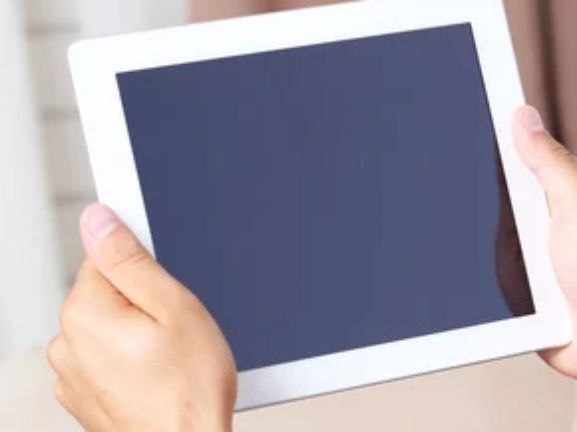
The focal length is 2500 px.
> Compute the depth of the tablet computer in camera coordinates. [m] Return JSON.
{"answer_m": 1.31}
